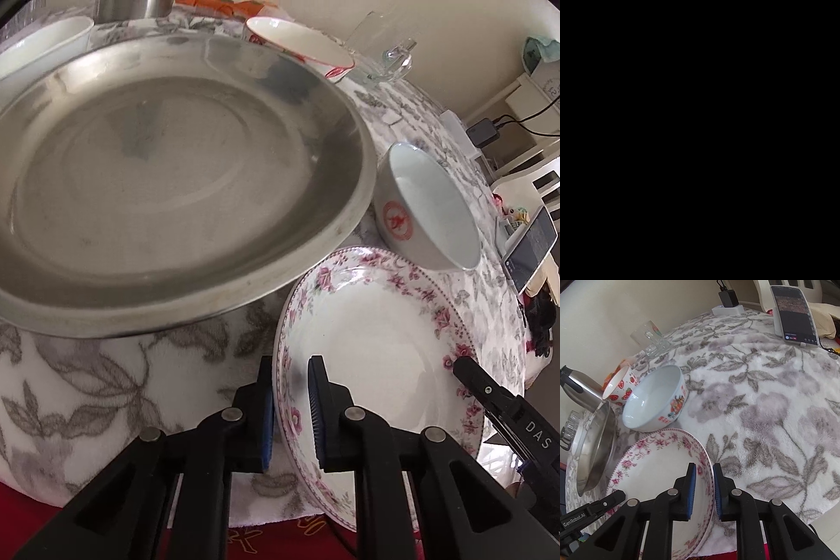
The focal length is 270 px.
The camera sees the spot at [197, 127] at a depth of 14.2 centimeters.
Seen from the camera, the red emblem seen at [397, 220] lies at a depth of 16.0 centimeters.
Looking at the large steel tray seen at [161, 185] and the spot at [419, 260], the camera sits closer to the large steel tray seen at [161, 185].
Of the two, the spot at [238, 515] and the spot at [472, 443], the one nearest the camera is the spot at [238, 515].
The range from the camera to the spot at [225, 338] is 13.5 centimeters.
